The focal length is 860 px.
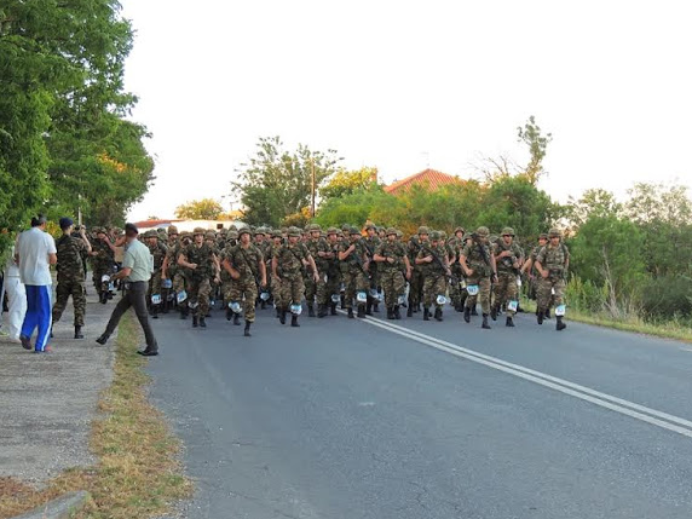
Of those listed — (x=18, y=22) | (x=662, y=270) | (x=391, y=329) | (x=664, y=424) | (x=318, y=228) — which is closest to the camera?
(x=664, y=424)

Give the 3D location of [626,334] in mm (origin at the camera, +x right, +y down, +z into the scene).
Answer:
(4967, 1331, 15330)

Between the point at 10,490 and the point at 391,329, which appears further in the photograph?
the point at 391,329

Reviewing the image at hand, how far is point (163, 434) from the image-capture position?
22.8 ft

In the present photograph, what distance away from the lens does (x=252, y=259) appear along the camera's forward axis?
15471 mm

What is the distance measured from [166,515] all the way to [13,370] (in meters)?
5.51

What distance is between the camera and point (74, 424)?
23.0ft

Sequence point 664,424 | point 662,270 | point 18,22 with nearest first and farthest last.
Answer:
point 664,424 → point 18,22 → point 662,270

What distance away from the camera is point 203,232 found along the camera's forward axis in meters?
17.8

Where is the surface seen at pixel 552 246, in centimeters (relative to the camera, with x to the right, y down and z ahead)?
(399, -26, 1674)

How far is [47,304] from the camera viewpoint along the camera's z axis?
37.2ft

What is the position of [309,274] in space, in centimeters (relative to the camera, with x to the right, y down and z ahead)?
(-85, 33, 1976)

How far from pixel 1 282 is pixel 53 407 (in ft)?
20.4

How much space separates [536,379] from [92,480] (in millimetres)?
5594

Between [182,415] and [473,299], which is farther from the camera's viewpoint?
[473,299]

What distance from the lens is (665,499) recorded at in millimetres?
5295

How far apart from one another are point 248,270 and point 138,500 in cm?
1033

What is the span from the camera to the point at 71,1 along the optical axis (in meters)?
9.63

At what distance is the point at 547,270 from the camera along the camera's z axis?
54.1ft

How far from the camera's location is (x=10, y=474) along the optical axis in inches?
216

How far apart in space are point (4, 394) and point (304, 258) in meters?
9.06

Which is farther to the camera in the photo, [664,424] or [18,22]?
[18,22]

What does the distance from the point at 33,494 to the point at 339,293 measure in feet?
46.2
